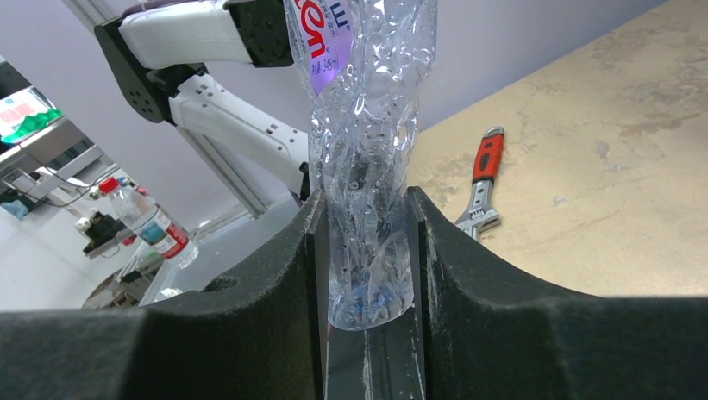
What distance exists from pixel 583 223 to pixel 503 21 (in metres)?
0.408

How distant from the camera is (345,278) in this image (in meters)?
0.135

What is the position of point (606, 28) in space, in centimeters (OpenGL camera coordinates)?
(43.3, 29.5, -62.9)

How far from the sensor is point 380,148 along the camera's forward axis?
11.7 centimetres

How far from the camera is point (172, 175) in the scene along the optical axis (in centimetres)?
77.2

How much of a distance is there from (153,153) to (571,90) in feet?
2.474

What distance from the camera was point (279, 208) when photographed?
0.753 metres

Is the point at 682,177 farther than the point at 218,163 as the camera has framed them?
No

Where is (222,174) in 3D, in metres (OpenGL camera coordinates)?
(-0.253, 0.048, -0.724)

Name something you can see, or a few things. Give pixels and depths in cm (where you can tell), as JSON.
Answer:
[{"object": "red-handled wrench", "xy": [480, 181], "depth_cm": 47.5}, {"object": "clear plastic bottle", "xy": [363, 126]}]

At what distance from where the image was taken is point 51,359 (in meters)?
0.030

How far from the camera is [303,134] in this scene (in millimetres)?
489

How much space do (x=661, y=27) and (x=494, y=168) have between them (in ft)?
1.259

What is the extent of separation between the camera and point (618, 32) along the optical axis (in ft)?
2.057

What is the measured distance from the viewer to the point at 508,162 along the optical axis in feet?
1.639

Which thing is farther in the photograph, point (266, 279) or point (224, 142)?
point (224, 142)

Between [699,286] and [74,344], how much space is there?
0.381 m

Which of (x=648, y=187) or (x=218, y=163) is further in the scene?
(x=218, y=163)
